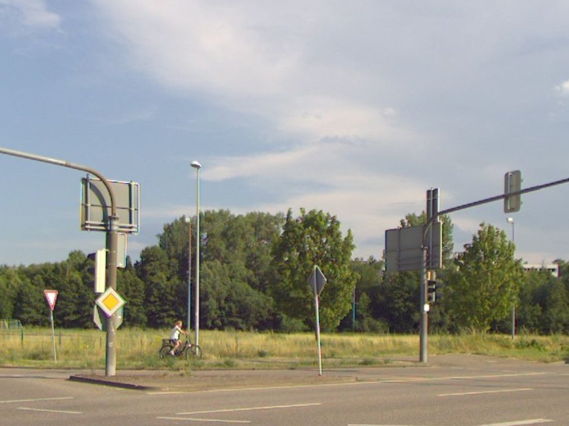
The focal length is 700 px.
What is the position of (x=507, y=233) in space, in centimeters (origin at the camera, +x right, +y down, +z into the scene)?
(1575, 150, 5184)

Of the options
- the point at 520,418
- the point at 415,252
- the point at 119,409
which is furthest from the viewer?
the point at 415,252

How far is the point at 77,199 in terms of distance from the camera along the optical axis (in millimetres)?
18835

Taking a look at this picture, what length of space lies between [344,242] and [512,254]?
48.4 ft

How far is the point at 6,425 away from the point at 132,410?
2.32 m

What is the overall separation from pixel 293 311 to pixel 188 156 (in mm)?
18555

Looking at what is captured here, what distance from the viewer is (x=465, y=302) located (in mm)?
52317

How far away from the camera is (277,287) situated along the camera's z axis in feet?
144

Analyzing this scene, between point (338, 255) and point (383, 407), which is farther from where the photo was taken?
point (338, 255)

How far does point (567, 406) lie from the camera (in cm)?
1119

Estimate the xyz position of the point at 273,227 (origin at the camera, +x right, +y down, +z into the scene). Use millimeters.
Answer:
(-749, 924, 44920)

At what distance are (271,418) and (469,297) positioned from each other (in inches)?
1825

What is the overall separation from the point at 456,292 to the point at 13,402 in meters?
43.1

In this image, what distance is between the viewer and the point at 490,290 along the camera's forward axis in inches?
2059

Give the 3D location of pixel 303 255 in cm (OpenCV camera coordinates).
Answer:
(107, 245, 4216)

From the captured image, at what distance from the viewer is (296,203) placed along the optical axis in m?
45.3

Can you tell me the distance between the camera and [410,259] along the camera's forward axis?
92.3 ft

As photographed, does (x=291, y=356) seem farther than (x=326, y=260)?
No

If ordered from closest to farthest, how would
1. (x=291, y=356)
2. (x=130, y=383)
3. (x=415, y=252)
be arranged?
(x=130, y=383) → (x=291, y=356) → (x=415, y=252)

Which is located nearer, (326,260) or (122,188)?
(122,188)

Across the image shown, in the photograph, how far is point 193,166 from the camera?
29.5 m

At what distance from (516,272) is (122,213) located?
41101 mm

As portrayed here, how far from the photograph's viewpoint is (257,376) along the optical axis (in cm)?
1652
